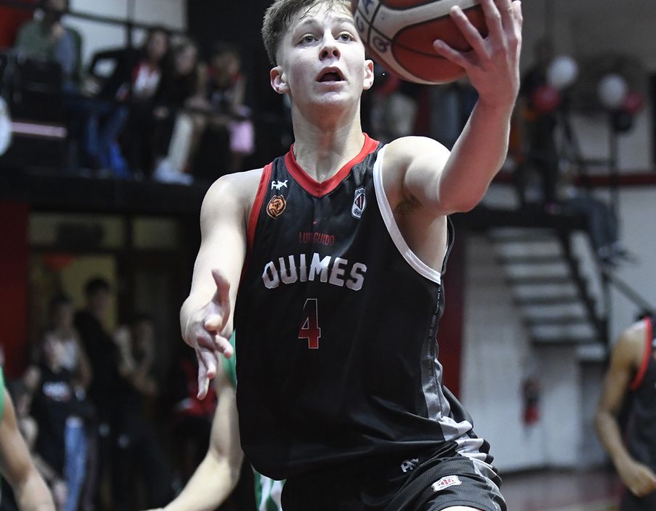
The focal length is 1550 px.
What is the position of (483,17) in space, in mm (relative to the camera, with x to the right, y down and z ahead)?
(282, -431, 2813)

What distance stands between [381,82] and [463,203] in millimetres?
10499

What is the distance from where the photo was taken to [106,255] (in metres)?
13.3

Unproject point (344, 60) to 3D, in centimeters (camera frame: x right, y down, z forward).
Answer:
(4, -42, 330)

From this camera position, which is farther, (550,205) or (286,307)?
(550,205)

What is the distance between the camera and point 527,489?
1556 cm

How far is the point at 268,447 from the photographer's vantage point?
3.36 m

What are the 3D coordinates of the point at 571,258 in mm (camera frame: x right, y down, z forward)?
(2590, 31, 16571)

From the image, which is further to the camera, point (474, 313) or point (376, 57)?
point (474, 313)

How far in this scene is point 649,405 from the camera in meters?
6.37

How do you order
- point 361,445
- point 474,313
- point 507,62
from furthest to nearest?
point 474,313 → point 361,445 → point 507,62

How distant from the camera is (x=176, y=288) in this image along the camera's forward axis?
45.7ft

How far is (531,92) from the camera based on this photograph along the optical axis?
16350 mm

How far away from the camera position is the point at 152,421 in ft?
43.8

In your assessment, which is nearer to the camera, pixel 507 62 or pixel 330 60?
pixel 507 62

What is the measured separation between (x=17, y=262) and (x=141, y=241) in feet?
8.55

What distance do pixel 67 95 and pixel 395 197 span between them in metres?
7.79

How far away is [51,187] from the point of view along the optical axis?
1029cm

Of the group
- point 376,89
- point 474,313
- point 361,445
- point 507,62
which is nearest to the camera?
point 507,62

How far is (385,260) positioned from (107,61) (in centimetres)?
951

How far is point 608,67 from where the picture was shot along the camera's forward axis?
61.1 ft

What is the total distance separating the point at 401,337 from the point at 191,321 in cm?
61

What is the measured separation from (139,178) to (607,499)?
19.8 feet
